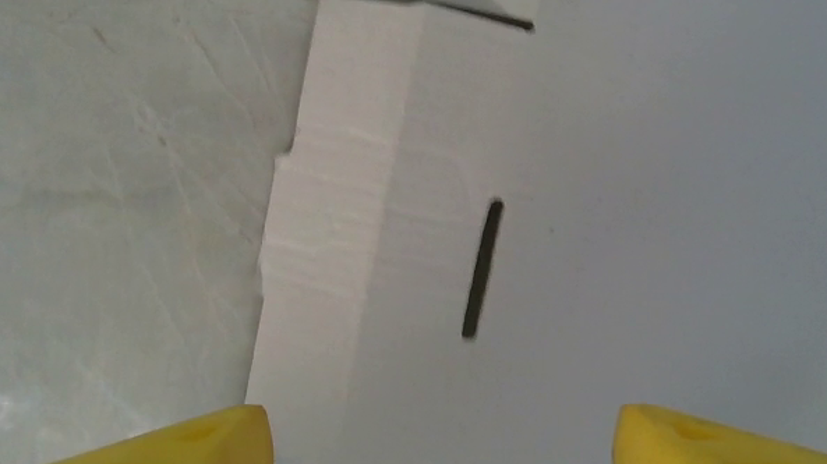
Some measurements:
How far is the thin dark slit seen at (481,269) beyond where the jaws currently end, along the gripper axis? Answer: 8.6 centimeters along the approach axis.
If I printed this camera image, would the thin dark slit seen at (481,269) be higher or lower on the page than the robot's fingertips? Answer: In the camera image, the thin dark slit seen at (481,269) appears higher than the robot's fingertips.
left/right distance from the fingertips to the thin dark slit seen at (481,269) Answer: About 1.3 centimeters right, I think.
